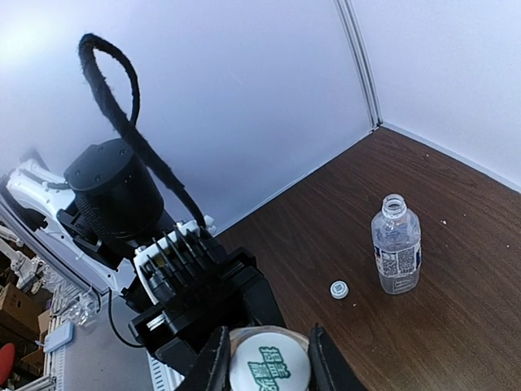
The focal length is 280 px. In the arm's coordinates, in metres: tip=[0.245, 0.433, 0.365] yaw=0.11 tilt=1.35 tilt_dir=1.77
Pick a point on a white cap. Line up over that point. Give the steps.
White cap: pixel (270, 360)
Where the gripper would land: (268, 341)
Error right in the image ≈ 0.003 m
Error up in the image ≈ -0.009 m
Image right, in the arm's axes = (cos(yaw), sin(yaw)) = (cos(0.11), sin(0.11)) = (0.994, 0.110)
Image up, in the arm's axes = (-sin(yaw), cos(yaw)) = (-0.110, 0.994)
Move = error right · image right + error up · image up = 0.003 · (0.994, 0.110) + (-0.009) · (-0.110, 0.994) = (0.004, -0.009) m
Goal = tip + move = (0.245, 0.433) + (0.004, -0.009) = (0.249, 0.424) m
Length of the move = √(0.004² + (-0.009)²) = 0.010 m
Lined up already (within 0.02 m)? 0.010 < 0.02, so yes
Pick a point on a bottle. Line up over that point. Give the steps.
Bottle: pixel (395, 226)
Where the gripper would land: (268, 341)
Error right in the image ≈ 0.100 m
Error up in the image ≈ 0.183 m
Image right, in the arm's axes = (cos(yaw), sin(yaw)) = (cos(0.11), sin(0.11)) = (0.994, 0.110)
Image up, in the arm's axes = (-sin(yaw), cos(yaw)) = (-0.110, 0.994)
Move = error right · image right + error up · image up = 0.100 · (0.994, 0.110) + 0.183 · (-0.110, 0.994) = (0.079, 0.193) m
Goal = tip + move = (0.245, 0.433) + (0.079, 0.193) = (0.324, 0.626) m
Length of the move = √(0.079² + 0.193²) = 0.209 m
Lined up already (within 0.02 m)? 0.209 ≥ 0.02, so no
